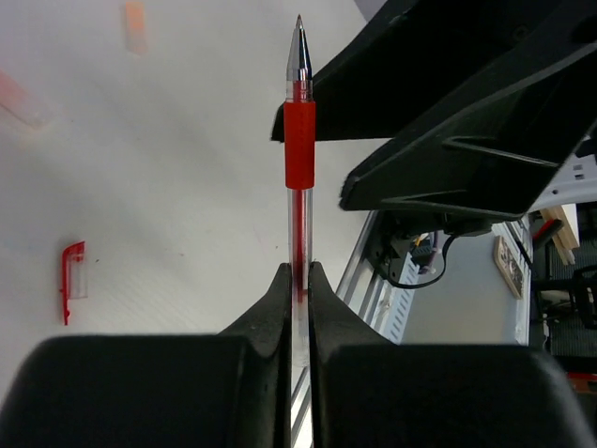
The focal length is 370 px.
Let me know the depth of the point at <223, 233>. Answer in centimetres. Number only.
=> 31.4
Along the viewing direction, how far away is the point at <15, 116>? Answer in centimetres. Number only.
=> 22.6
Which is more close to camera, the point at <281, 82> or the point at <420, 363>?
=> point at <420, 363>
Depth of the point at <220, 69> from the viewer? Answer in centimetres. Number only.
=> 34.6
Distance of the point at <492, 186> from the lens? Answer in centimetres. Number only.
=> 13.8
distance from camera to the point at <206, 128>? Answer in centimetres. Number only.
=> 32.3
